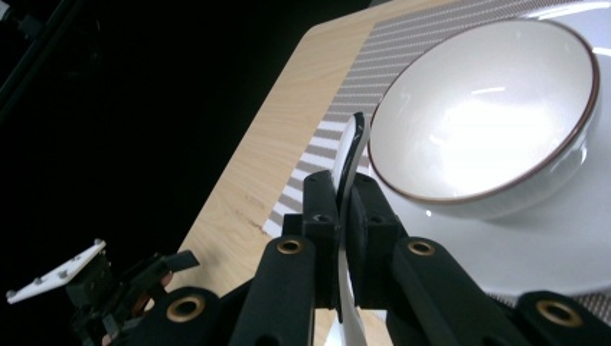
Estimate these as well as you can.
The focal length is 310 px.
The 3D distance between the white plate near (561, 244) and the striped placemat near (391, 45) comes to 27.3 cm.
